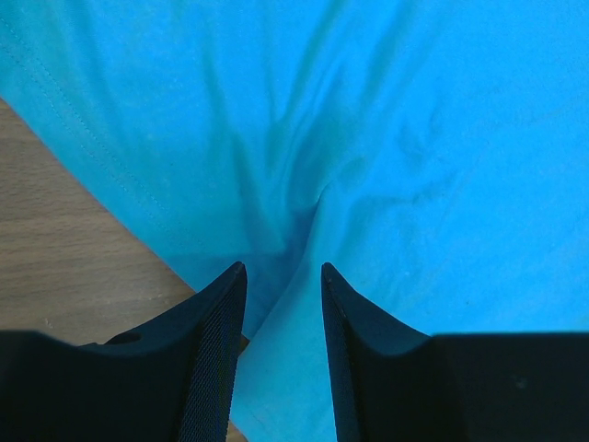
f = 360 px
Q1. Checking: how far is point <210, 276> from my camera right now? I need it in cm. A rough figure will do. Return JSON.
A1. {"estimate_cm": 17}

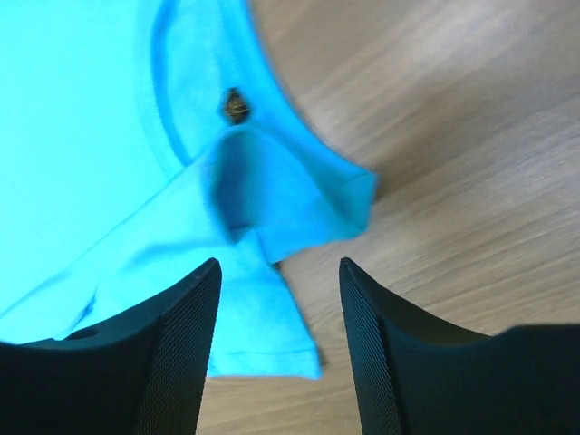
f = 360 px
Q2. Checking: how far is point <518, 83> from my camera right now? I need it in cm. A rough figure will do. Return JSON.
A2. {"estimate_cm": 14}

